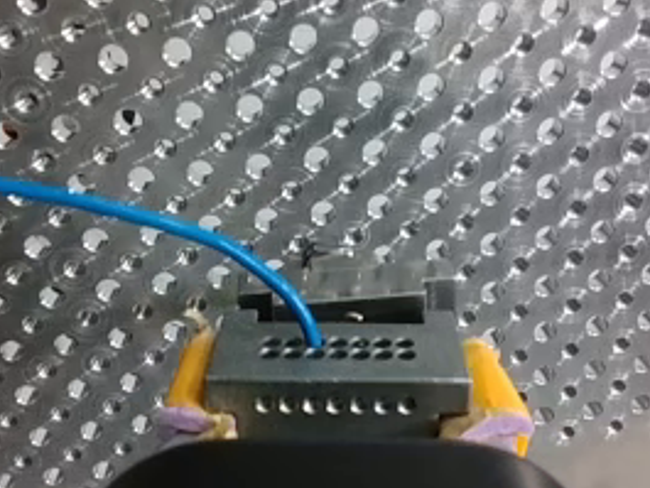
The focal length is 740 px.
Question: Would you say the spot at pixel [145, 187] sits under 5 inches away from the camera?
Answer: no

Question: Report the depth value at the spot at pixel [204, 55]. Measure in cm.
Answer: 23.7

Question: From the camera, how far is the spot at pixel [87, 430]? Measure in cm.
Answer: 29.5

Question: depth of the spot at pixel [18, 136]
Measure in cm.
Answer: 24.4

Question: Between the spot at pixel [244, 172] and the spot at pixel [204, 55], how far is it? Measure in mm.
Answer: 41

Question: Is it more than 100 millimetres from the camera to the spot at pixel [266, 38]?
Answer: yes

